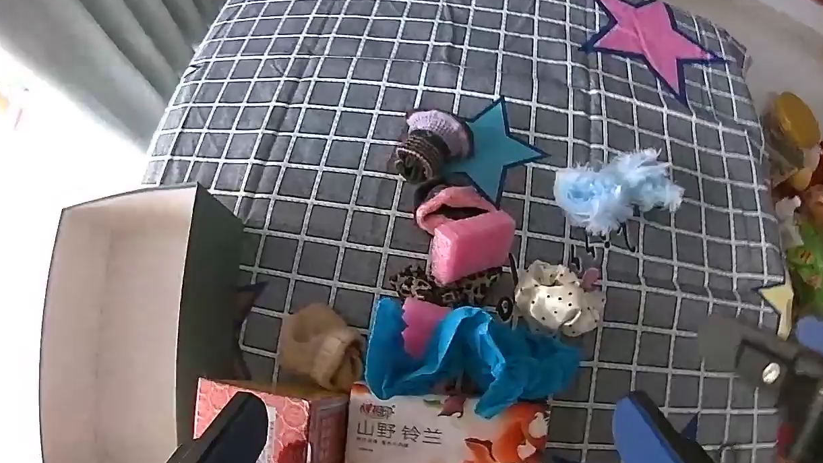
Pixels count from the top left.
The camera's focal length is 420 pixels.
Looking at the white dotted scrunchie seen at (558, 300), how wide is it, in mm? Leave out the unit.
77

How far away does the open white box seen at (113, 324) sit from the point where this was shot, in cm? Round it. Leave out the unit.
36

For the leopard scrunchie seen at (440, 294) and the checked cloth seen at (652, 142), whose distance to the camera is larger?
checked cloth

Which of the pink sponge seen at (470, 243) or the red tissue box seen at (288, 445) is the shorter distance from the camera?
red tissue box

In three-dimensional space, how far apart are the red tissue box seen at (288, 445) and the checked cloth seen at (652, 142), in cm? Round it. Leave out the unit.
46

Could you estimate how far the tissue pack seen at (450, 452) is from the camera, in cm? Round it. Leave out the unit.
28

